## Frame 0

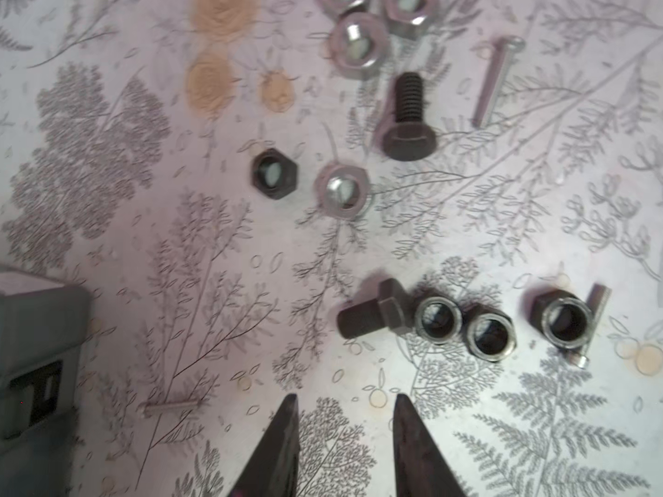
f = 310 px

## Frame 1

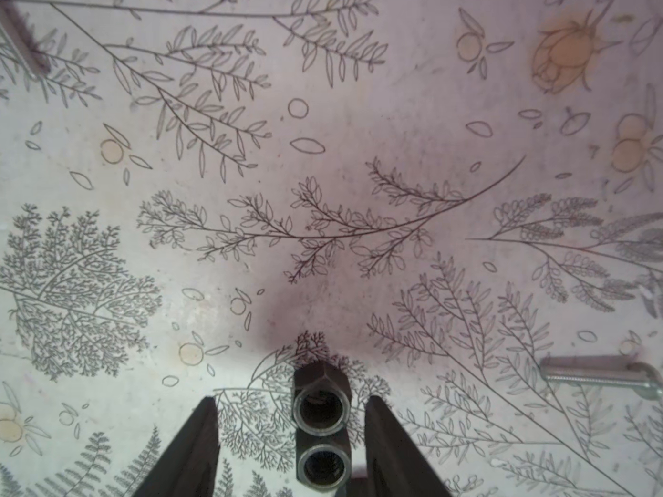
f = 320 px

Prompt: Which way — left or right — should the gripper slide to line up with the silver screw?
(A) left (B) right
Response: B

